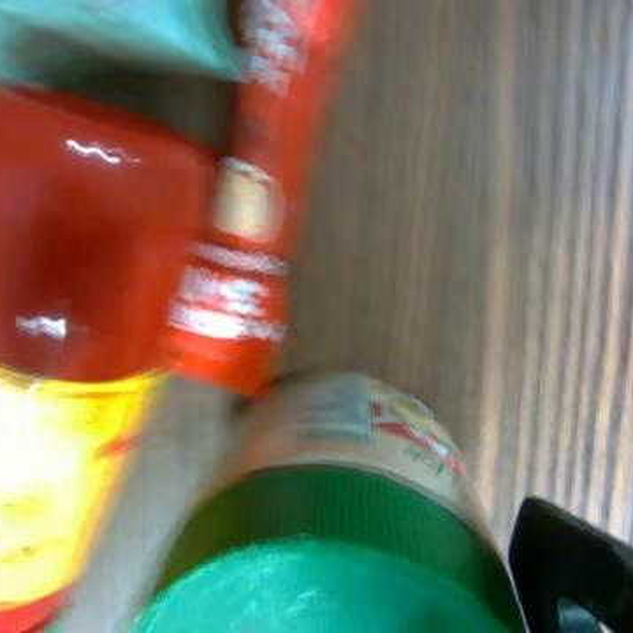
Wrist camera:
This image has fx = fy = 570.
I need the approach-axis distance from the fingertips to the printed label located at 20,438. Answer: about 0.029 metres
How should I move, left or right, to get my gripper in line with the printed label located at 20,438? Answer: left
